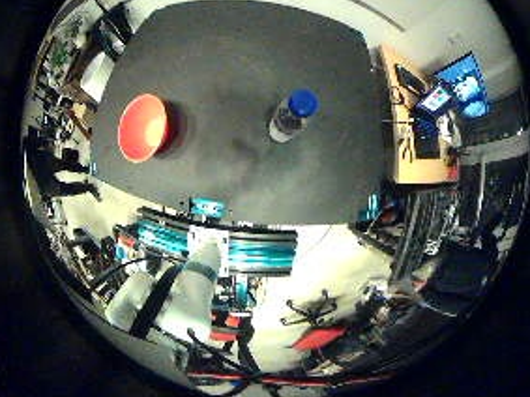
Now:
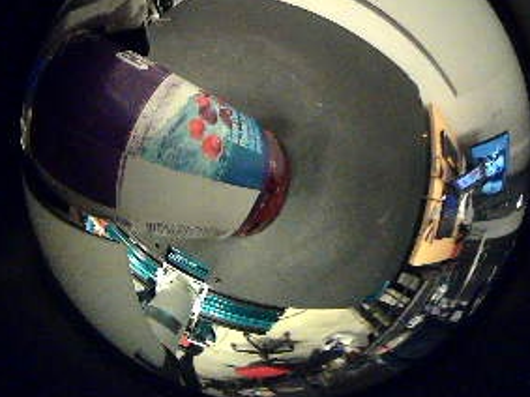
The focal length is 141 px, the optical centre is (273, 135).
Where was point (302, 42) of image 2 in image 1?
[253, 25]
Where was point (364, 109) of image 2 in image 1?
[309, 62]
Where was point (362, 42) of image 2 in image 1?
[305, 10]
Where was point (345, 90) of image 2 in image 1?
[292, 53]
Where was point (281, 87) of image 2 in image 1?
[244, 63]
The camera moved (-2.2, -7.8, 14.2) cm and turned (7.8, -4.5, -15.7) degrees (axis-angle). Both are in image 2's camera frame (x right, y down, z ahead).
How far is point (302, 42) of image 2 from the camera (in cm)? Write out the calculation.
Same point in image 1: (253, 25)
Lens distortion: too large to triangulate
Depth by eye ≈ 41.1 cm
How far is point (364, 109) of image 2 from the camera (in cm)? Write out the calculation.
Same point in image 1: (309, 62)
Lens distortion: too large to triangulate
Depth by eye ≈ 34.4 cm
